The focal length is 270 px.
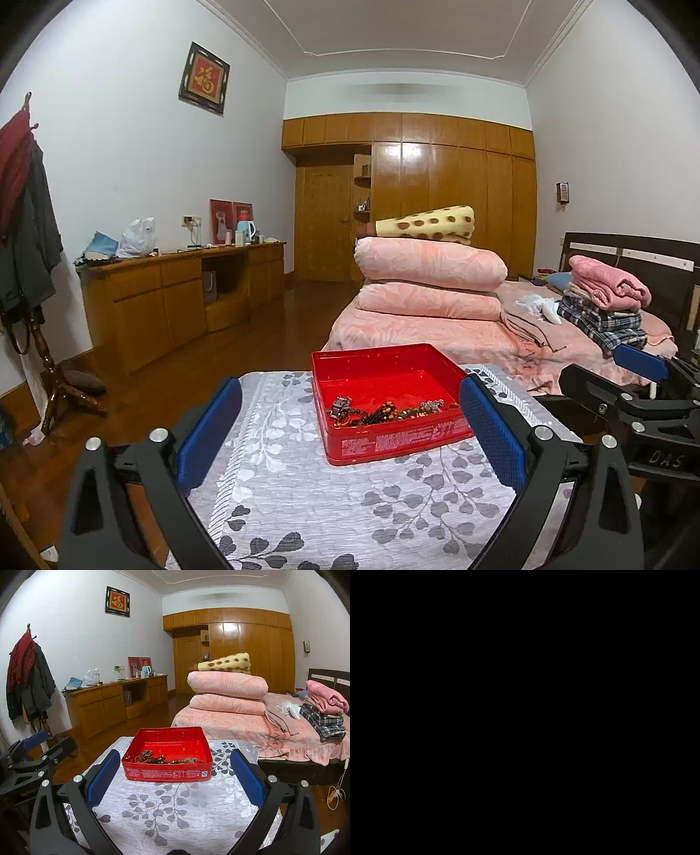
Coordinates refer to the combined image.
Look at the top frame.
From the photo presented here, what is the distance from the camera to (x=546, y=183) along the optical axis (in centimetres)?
263.8

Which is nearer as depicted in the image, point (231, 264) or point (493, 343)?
point (493, 343)

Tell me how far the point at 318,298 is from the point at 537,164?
3.475 metres

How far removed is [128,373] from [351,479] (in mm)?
1498

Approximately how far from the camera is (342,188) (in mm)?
3870

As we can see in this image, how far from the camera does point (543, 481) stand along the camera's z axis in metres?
0.042

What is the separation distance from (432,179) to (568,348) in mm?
2910

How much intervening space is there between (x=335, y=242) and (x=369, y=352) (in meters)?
3.602

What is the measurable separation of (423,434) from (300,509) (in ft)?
0.606

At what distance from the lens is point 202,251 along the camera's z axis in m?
1.674

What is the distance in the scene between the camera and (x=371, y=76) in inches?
121.68

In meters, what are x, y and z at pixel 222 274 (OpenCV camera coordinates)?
(-1.151, -0.107, 2.249)

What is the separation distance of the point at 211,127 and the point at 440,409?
286.2cm

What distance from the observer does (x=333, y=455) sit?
0.291 metres

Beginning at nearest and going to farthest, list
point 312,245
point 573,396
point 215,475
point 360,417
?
point 573,396, point 215,475, point 360,417, point 312,245

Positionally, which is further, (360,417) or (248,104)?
(248,104)

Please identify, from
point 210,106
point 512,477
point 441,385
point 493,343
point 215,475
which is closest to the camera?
point 512,477

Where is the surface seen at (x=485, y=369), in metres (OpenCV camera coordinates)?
(0.313, 0.191, 0.550)

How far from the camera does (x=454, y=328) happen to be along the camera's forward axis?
3.217 feet

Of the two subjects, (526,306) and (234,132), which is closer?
(526,306)

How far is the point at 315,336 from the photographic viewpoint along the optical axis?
200.5 cm

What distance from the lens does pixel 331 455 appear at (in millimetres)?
292

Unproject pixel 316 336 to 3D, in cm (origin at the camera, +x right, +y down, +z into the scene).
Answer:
(-24.7, 38.5, 200.5)
